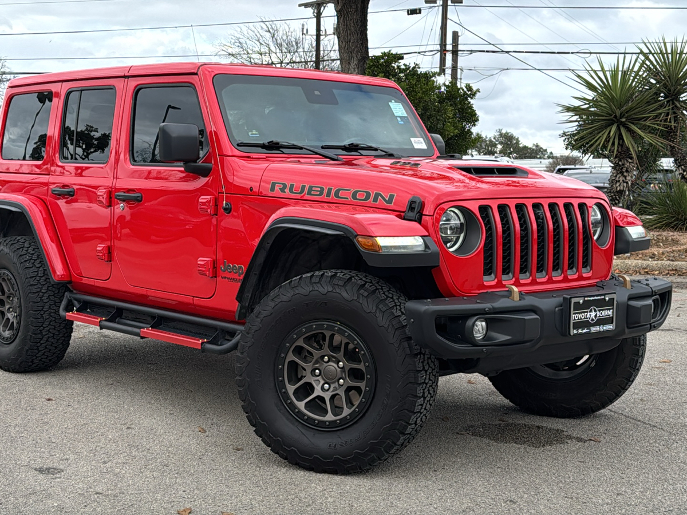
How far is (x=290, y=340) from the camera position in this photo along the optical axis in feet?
14.1

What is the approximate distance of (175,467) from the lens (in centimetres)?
434

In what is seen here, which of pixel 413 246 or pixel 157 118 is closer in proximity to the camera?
pixel 413 246

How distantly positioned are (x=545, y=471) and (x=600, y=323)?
781 mm

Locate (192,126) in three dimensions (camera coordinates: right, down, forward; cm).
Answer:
(-82, -71, 475)

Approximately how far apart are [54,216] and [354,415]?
301 centimetres

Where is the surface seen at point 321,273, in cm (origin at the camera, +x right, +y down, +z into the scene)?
(-11, 8, 425)

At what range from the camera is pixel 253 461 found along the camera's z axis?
4460 mm

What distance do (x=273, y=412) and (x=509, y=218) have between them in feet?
4.91

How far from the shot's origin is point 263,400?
438 cm

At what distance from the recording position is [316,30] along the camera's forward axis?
36453 mm

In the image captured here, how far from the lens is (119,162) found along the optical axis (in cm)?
560

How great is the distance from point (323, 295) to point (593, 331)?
132 cm

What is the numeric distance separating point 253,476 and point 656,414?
266 cm

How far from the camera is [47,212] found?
6141 millimetres

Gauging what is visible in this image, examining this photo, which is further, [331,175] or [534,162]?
[534,162]

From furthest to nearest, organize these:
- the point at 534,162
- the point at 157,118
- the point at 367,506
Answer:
the point at 534,162 > the point at 157,118 > the point at 367,506

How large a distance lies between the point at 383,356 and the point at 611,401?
6.16 ft

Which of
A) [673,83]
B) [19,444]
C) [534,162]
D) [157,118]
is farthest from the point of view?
[534,162]

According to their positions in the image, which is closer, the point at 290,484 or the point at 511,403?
the point at 290,484

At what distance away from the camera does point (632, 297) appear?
451cm

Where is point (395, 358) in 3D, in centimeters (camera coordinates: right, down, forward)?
(23, 45, 394)

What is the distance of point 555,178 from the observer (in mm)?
4878
